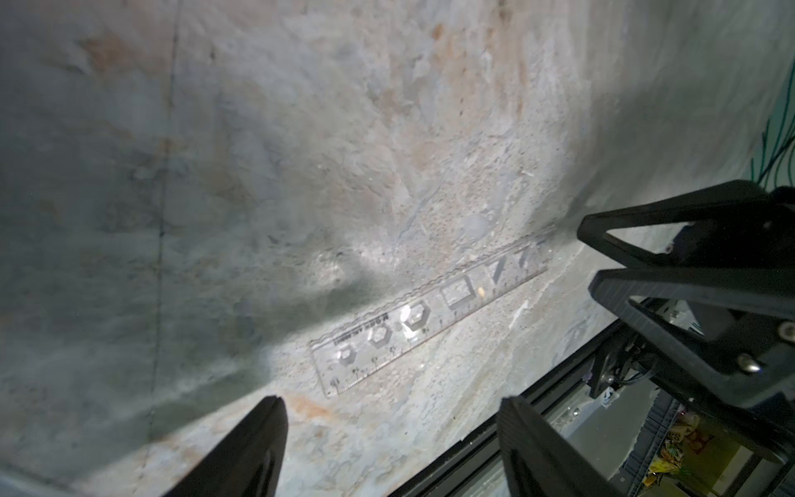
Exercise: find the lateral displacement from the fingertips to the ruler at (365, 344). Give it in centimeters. 1.2 centimeters left, more or less.
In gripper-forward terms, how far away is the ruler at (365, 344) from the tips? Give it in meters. That'd be 0.033 meters.
